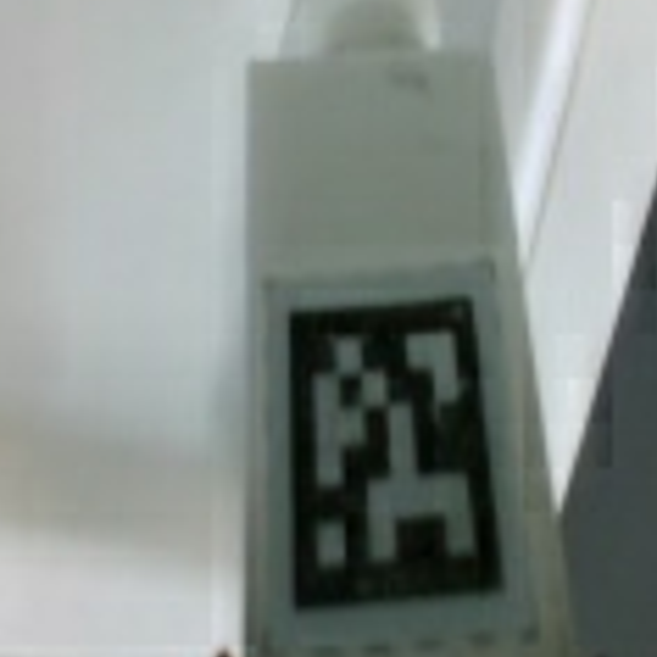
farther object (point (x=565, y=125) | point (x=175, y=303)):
point (x=175, y=303)
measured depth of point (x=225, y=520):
216 mm
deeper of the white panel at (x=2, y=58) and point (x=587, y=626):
point (x=587, y=626)
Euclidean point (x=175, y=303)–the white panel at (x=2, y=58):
49 mm
